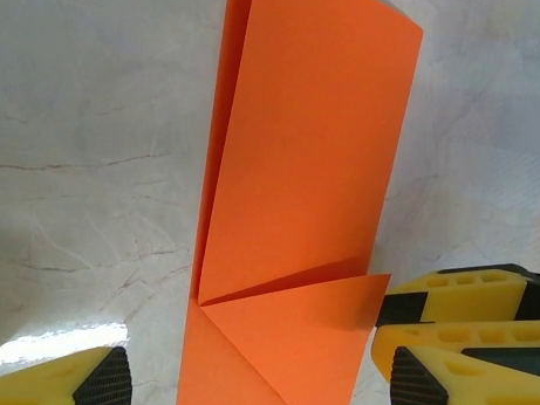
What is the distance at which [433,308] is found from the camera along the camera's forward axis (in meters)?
0.203

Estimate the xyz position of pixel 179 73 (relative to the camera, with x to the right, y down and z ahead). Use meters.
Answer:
(-0.022, -0.032, 0.111)

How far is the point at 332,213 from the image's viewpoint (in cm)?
17.4

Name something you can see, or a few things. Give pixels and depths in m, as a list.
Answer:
- folded orange paper (309, 148): 0.155 m

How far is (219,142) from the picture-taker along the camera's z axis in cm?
12.6

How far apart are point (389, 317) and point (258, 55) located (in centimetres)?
13.5

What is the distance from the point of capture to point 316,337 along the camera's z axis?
0.182 meters

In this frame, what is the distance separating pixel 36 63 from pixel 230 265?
78 millimetres

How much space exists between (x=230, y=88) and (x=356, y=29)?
0.060m

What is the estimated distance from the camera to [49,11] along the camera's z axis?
0.284 feet

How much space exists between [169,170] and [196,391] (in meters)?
0.072

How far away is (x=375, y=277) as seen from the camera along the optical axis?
0.635 feet

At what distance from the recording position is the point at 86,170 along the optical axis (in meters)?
0.100

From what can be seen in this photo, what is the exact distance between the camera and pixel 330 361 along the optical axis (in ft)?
0.635

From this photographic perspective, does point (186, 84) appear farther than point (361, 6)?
No

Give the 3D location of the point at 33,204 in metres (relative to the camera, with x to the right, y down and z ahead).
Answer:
(-0.049, 0.000, 0.093)

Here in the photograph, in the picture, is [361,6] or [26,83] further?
[361,6]

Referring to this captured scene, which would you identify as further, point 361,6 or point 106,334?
point 361,6
